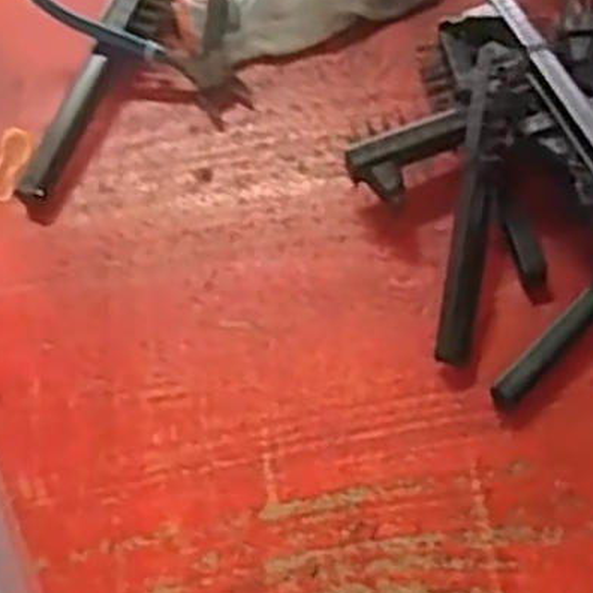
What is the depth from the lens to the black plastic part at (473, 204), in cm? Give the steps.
Opposite edges: (499, 45), (454, 367)
True size across the line of sight: about 17.9 cm
Size in pixels = sqrt((499 - 454)^2 + (367 - 45)^2) = 325 px
Focal length: about 1030 px
Depth = focal length * true size / size in pixels = 1030 * 17.9 / 325 = 56.7 cm
